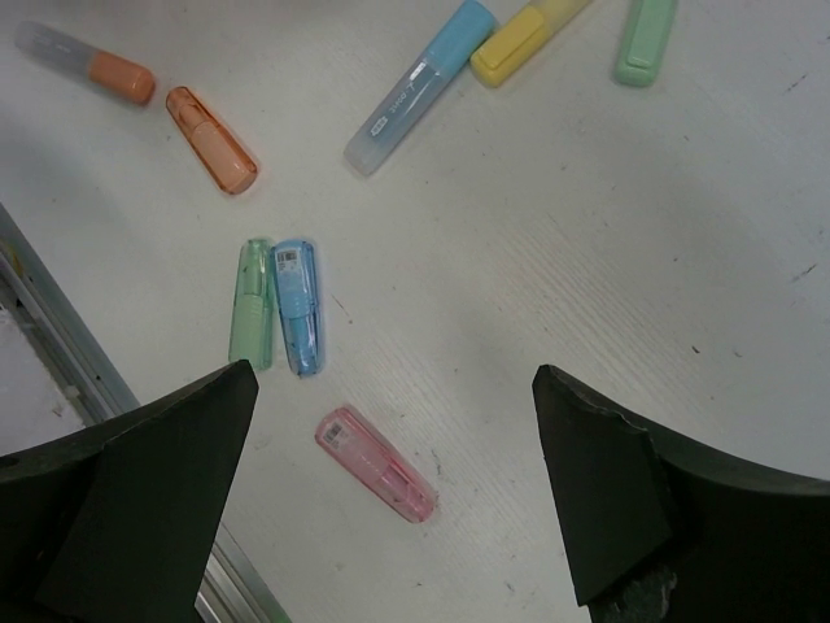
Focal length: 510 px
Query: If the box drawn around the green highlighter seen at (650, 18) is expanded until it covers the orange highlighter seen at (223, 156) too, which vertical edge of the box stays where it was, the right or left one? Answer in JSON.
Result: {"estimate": "right"}
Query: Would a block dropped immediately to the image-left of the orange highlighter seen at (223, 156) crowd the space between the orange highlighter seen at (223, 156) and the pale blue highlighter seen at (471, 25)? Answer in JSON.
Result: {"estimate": "no"}
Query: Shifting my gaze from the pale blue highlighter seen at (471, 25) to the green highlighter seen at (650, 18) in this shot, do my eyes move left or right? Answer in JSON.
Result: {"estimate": "right"}
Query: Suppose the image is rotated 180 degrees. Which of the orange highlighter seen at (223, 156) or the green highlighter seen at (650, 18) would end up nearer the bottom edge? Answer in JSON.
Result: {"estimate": "the green highlighter"}
